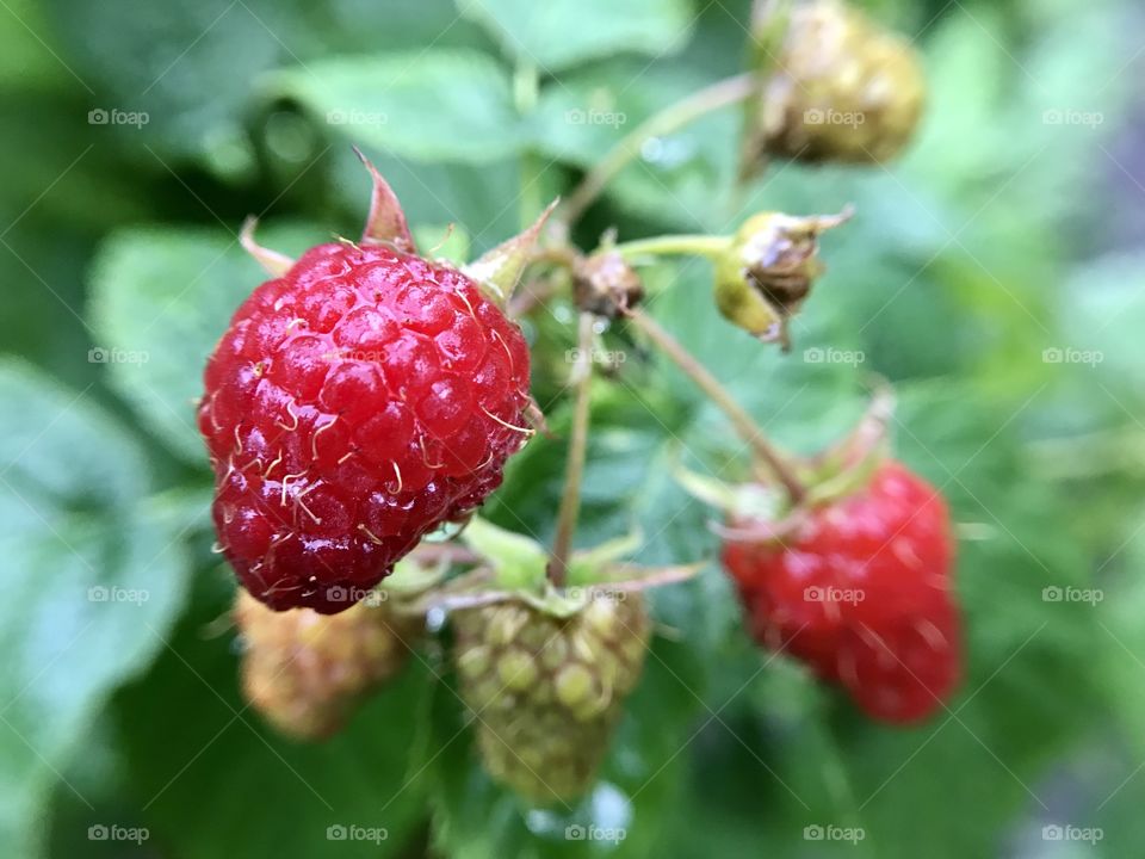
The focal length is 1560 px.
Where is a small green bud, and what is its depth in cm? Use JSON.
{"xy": [771, 271], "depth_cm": 10.3}
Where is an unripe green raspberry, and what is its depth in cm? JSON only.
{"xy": [549, 686], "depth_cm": 10.6}
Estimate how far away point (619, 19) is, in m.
0.15
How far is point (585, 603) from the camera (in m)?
0.11
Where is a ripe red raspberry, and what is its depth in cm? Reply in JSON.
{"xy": [357, 416], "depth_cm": 9.0}
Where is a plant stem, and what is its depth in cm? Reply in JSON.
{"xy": [575, 453], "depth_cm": 10.7}
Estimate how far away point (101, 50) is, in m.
0.15
